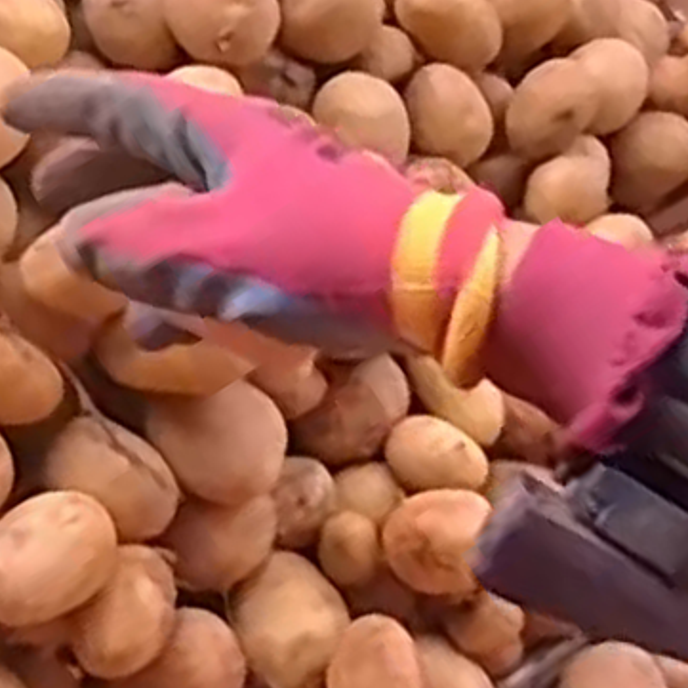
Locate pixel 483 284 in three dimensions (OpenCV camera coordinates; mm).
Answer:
(37, -16, 360)

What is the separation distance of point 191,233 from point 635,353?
0.409ft

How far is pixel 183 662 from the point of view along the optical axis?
497 millimetres

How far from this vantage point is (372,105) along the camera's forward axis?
581 mm

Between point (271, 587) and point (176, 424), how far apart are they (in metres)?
0.082

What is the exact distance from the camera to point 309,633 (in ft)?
1.724

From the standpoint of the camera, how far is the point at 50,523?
45.8 centimetres

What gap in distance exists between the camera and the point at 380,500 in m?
0.561

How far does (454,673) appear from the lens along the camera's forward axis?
54.9 cm

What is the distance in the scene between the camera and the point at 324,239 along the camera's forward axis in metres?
0.372

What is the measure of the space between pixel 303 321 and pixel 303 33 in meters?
0.240

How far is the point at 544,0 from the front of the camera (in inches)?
25.25

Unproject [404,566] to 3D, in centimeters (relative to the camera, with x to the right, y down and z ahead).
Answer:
(2.4, 8.7, 53.8)

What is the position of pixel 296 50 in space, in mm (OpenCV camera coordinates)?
(-21, -129, 586)

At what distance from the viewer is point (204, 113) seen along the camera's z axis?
391 millimetres
